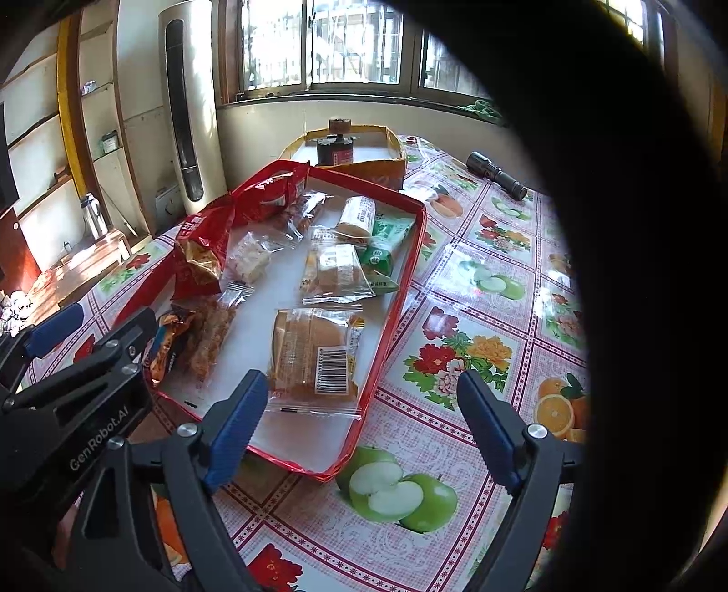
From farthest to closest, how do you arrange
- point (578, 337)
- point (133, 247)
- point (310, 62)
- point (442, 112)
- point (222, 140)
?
point (222, 140) > point (133, 247) > point (310, 62) > point (442, 112) > point (578, 337)

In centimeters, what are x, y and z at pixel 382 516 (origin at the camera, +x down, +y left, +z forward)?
(13.5, -1.3, 13.7)

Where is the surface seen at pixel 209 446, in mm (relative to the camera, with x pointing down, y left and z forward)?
(42, 44, 64)

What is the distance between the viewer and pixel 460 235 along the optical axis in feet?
1.171

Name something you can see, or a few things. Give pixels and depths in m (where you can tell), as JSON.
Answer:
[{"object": "orange box", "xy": [364, 155]}, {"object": "barcode", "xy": [331, 371], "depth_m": 0.158}, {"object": "black flashlight", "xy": [497, 176], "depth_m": 0.504}, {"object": "green pack", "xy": [381, 246], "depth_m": 0.247}, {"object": "red tray", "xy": [399, 298], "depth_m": 0.220}]

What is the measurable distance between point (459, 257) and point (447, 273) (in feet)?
0.131

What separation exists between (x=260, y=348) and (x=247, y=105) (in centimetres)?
187.9

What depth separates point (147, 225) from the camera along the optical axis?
4.920 ft

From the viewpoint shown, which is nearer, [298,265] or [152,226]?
[298,265]

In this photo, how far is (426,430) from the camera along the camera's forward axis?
0.181m

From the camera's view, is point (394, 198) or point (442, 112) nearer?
point (394, 198)

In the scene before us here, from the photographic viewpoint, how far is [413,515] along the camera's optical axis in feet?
0.449

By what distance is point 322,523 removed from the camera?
0.431 ft

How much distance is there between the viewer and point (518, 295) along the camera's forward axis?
0.280 meters

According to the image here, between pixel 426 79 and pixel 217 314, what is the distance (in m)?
1.475

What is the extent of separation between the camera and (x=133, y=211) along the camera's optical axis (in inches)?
55.31

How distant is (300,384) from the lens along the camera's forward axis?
15.5cm

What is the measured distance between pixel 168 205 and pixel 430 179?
2.088 metres
